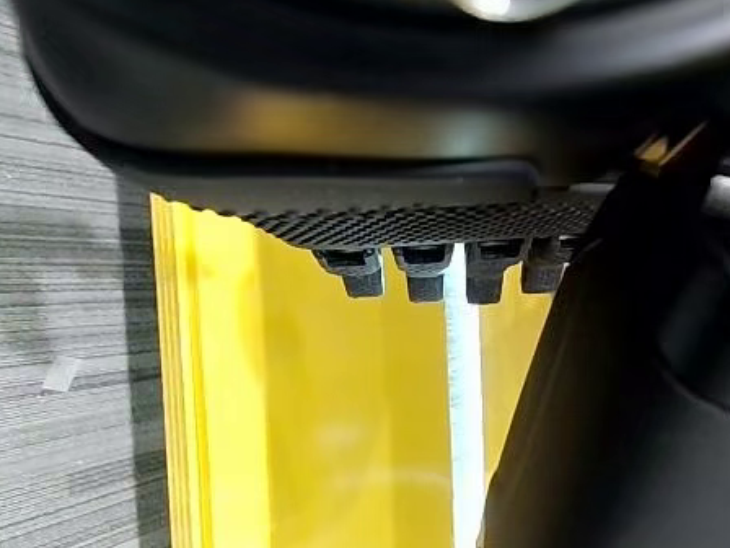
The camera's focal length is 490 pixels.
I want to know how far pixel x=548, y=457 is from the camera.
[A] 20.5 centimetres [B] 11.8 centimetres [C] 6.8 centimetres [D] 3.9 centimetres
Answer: [C]
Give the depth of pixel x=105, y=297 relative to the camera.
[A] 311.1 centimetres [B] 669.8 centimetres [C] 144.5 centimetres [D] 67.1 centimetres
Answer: [D]
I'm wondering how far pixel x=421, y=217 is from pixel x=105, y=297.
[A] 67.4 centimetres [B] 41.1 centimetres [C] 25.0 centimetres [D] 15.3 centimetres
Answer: [A]
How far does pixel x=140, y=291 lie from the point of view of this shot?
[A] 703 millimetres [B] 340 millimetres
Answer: [A]
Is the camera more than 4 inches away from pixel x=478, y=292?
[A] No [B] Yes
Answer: [B]
